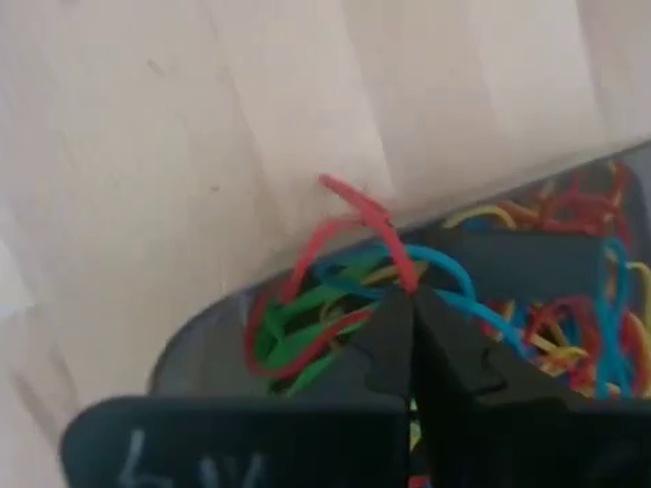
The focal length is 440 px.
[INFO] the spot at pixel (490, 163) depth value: 17.3 centimetres
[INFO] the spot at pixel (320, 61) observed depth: 16.4 centimetres
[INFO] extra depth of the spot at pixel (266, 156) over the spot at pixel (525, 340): 3.0 centimetres
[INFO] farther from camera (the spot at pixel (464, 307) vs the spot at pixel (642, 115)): the spot at pixel (642, 115)
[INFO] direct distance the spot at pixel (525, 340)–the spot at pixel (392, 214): 6.7 centimetres
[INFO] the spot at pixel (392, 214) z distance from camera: 17.2 centimetres
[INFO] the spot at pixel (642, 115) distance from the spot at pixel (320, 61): 13.6 centimetres
